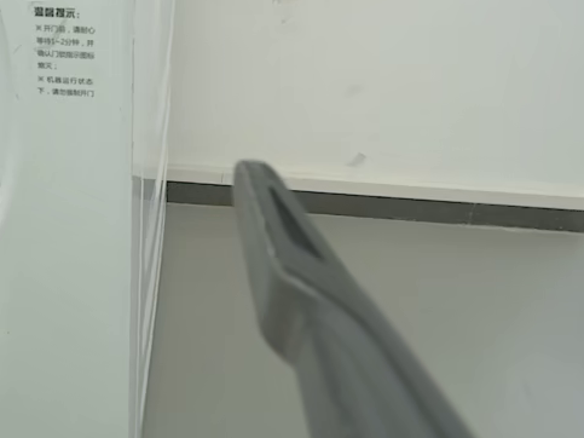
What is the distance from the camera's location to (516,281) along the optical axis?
1.010m

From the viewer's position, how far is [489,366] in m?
0.861

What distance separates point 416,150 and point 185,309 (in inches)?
17.59

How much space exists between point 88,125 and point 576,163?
36.56 inches

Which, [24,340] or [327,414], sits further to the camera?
[24,340]

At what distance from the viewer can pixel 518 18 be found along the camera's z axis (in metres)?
0.919

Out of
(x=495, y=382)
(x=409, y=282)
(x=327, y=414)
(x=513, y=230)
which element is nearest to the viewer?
(x=327, y=414)

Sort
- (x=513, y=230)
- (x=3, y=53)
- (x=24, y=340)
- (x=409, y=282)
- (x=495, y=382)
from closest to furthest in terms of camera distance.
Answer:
(x=3, y=53) < (x=24, y=340) < (x=495, y=382) < (x=409, y=282) < (x=513, y=230)

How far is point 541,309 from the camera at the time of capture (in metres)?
0.969

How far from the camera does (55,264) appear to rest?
34.8 centimetres

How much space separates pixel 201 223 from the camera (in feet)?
3.338

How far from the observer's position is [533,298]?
3.226 feet

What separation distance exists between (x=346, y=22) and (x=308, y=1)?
63 millimetres

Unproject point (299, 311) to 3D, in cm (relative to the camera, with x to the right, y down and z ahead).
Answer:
(0.1, 1.3, 8.9)

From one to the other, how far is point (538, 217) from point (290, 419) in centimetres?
59.1

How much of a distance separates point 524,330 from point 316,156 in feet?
1.205

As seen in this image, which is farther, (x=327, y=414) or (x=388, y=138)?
(x=388, y=138)

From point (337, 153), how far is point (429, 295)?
0.821 ft

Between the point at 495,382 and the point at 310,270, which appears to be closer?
the point at 310,270

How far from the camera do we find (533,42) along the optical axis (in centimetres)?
94.3

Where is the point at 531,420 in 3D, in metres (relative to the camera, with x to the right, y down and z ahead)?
(0.257, 0.223, 0.801)

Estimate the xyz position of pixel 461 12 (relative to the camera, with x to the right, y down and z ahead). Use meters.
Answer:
(0.230, -0.290, 0.905)

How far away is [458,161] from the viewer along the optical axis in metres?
1.043
